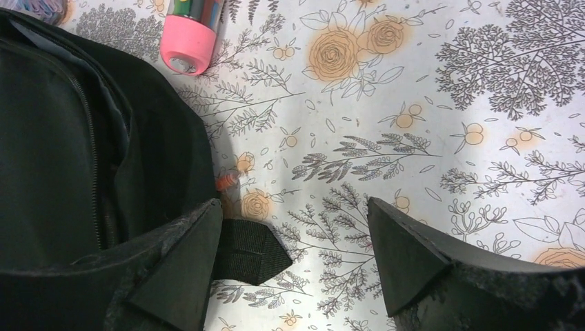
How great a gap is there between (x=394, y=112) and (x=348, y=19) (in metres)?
0.084

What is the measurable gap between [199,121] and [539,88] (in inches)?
9.58

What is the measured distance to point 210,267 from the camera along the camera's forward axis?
0.429 ft

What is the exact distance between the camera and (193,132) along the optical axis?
230mm

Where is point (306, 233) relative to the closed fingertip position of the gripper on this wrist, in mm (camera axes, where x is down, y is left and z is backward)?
(34, -10, -92)

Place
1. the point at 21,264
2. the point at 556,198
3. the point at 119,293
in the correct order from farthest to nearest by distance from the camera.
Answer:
the point at 21,264 → the point at 556,198 → the point at 119,293

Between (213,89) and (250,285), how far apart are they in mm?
178

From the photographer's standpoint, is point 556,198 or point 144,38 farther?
point 144,38

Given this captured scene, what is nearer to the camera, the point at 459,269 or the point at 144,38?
the point at 459,269

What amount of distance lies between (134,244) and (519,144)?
0.227 metres

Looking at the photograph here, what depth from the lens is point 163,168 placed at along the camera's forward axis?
20.9cm

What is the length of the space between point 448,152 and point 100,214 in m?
0.224

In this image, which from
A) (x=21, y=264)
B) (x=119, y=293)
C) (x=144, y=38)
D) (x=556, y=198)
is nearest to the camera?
(x=119, y=293)

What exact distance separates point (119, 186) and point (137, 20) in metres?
0.224

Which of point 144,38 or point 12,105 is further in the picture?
point 144,38

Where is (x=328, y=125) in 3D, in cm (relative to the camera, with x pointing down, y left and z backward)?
(-3.4, -2.6, -23.9)

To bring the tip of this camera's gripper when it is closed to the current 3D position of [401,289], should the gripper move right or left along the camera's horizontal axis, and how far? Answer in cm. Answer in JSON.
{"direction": "right", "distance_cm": 3.8}

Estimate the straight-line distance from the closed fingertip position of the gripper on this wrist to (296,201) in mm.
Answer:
97

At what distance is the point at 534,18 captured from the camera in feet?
0.641

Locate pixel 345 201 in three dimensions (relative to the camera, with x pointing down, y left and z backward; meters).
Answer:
(0.025, -0.039, -0.232)

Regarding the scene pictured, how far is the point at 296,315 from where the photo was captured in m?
0.243

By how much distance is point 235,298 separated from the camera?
0.261 meters

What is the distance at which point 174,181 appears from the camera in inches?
8.36

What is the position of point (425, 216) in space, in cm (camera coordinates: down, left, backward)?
(3.4, -9.3, -21.3)

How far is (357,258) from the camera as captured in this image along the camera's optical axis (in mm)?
228

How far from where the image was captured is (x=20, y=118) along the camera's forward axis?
0.210 meters

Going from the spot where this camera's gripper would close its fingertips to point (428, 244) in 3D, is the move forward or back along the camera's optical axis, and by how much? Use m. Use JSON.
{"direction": "back", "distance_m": 0.062}
